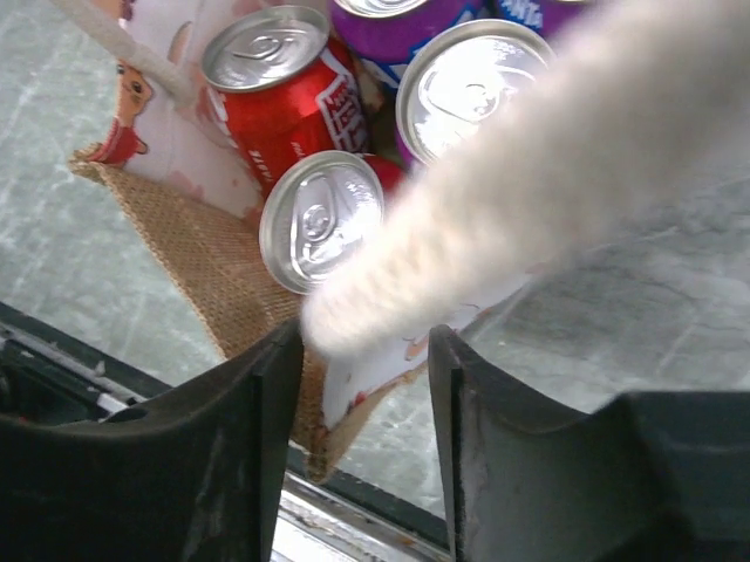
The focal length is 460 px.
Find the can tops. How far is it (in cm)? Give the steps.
Location: (322, 218)
Opposite edges: (269, 272), (364, 159)
Size in the image = √((364 - 269)² + (272 - 159)²) = 148 px
Physical size ≈ 5.2 cm
Distance = focal length × physical size / size in the image = 460 × 5.2 / 148 = 16.2 cm
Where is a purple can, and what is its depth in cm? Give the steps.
Location: (469, 88)
Opposite edges: (398, 133), (521, 26)
Size in the image = √((521 - 398)² + (133 - 26)²) = 163 px
Physical size ≈ 5.1 cm
Distance = focal length × physical size / size in the image = 460 × 5.1 / 163 = 14.4 cm
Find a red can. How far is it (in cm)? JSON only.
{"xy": [275, 70], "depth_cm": 17.2}
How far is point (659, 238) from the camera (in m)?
0.235
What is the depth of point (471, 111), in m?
0.152
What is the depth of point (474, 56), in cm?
15.2
